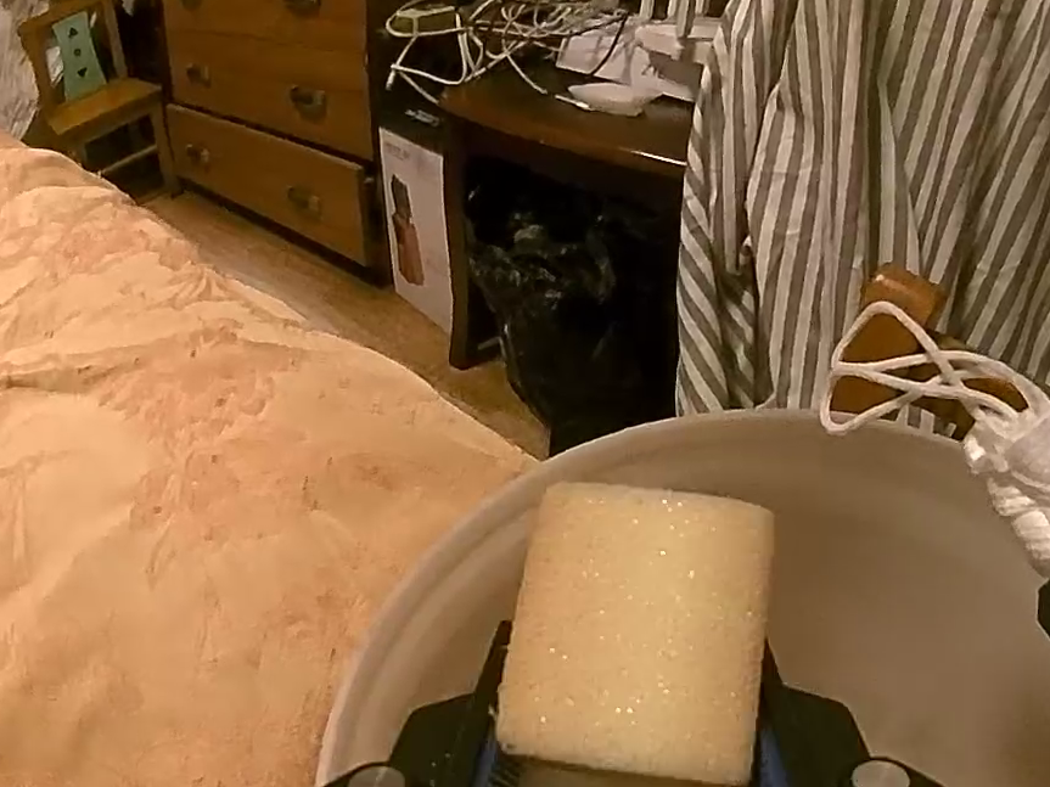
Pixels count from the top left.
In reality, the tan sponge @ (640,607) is 3.3 centimetres wide.
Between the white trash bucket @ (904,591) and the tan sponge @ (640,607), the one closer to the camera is the tan sponge.
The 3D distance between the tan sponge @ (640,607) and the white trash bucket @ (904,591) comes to 19.8 centimetres.
